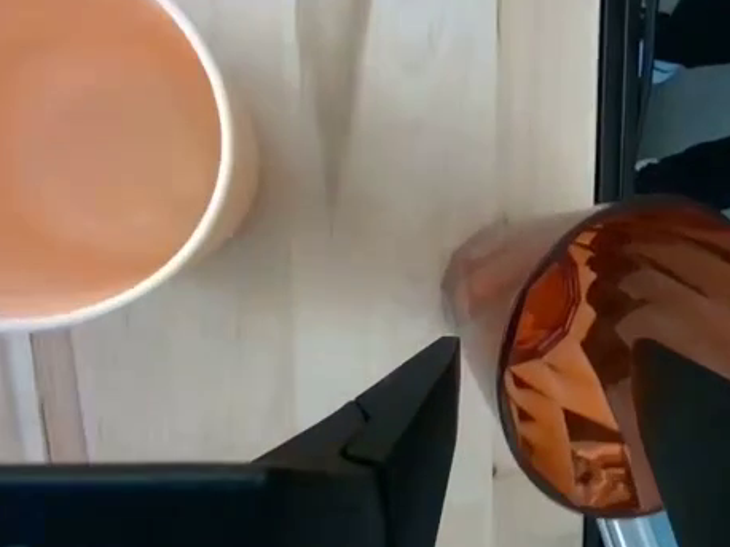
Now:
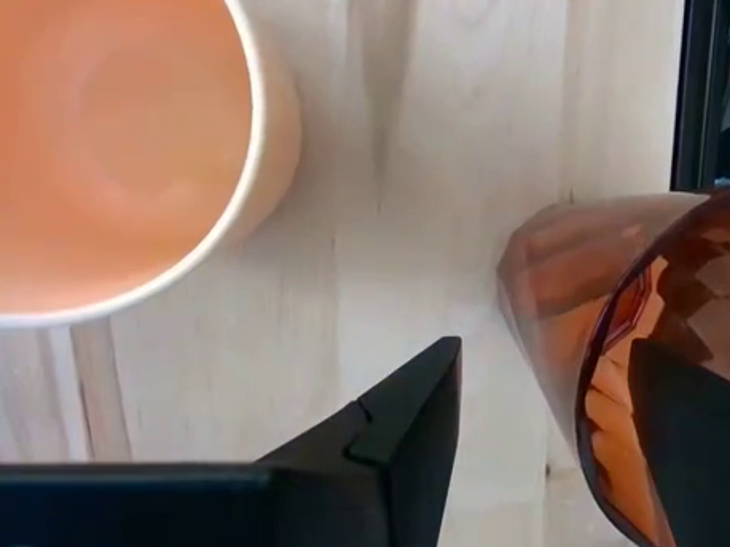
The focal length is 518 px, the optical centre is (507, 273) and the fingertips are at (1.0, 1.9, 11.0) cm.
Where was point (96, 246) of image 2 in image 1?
[61, 264]
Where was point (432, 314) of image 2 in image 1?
[382, 329]
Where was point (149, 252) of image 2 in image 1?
[112, 271]
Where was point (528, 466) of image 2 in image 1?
[475, 468]
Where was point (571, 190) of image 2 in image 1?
[505, 211]
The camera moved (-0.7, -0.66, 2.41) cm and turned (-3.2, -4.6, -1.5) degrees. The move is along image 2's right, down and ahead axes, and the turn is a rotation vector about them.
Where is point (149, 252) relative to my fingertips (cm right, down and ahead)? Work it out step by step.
Same point in image 1: (112, 271)
Lens distortion: small
Corrected for the turn = (112, 271) rotated by (3.2, 4.6, 1.5) degrees = (174, 234)
Disparity in x = 174 - 149 = 25 px
Pixels from centre = 174 - 507 = -333 px
Depth = (focal length * move right - pixels from centre * move ahead) / disparity = (518 * (-0.7) - (-333) * 2.41) / 25 = (-362.6 - (-802.53)) / 25 = 439.93 / 25 = 17.6 cm
Right of the camera = (x - centre x) * depth / focal length = (149 - 507) * 17.6 / 518 = -12.2 cm
Down from the camera = (y - centre y) * depth / focal length = (252 - 273) * 17.6 / 518 = -0.7 cm
From the fingertips = (right, down, depth) - fingertips = (-12.2, -0.7, 17.6) - (1.0, 1.9, 11.0) = (-13.2, -2.6, 6.6) cm
If I closed now, would that point be between the fingertips? no
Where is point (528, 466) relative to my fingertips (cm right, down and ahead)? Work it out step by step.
Same point in image 1: (475, 468)
Lens distortion: small
Corrected for the turn = (475, 468) rotated by (3.2, 4.6, 1.5) degrees = (512, 435)
Disparity in y = 435 - 466 = -31 px
Pixels from centre = 435 - 273 = 162 px
Depth = (focal length * move down - pixels from centre * move ahead) / disparity = (518 * (-0.66) - 162 * 2.41) / (-31) = (-341.88 - 390.42) / (-31) = -732.3 / (-31) = 23.6 cm
Right of the camera = (x - centre x) * depth / focal length = (528 - 507) * 23.6 / 518 = 1.0 cm
Down from the camera = (y - centre y) * depth / focal length = (466 - 273) * 23.6 / 518 = 8.8 cm
From the fingertips = (right, down, depth) - fingertips = (1.0, 8.8, 23.6) - (1.0, 1.9, 11.0) = (0.0, 6.9, 12.6) cm
If I closed now, would that point be between the fingertips? no
